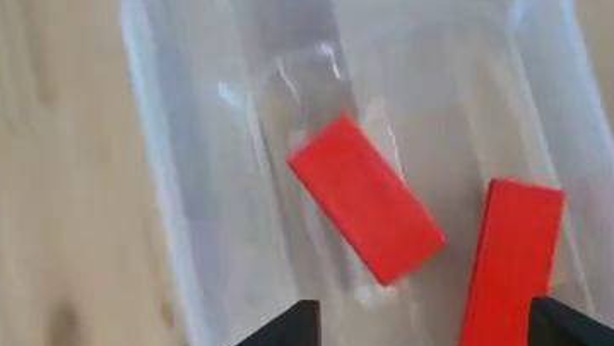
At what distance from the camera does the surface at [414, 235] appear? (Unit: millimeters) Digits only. 197
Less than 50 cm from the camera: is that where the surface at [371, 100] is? yep
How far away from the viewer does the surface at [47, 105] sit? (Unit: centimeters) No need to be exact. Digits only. 28
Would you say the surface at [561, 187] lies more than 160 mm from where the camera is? yep
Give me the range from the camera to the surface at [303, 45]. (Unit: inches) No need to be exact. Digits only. 10
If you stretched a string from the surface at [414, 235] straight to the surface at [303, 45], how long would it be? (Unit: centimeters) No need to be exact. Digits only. 11
